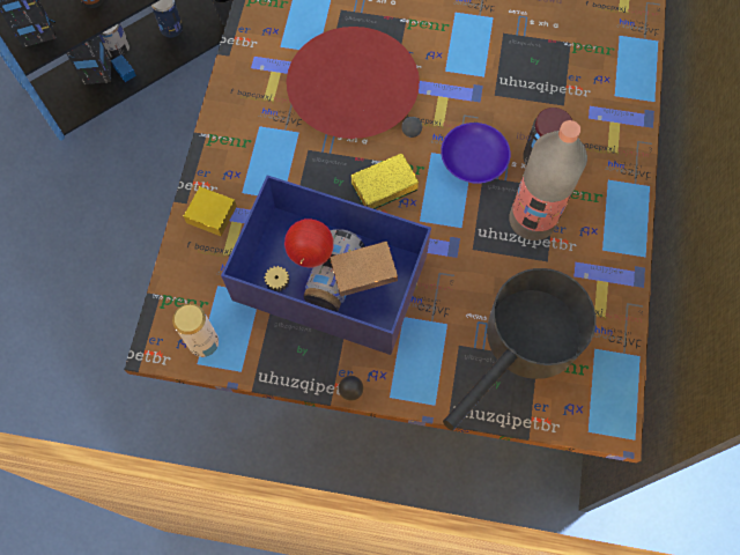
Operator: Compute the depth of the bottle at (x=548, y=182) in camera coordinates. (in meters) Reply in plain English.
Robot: Estimated at 1.33 m.
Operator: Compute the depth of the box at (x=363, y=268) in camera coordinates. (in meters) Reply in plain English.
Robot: Estimated at 1.40 m.
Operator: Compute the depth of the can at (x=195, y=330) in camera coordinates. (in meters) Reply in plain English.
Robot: Estimated at 1.32 m.
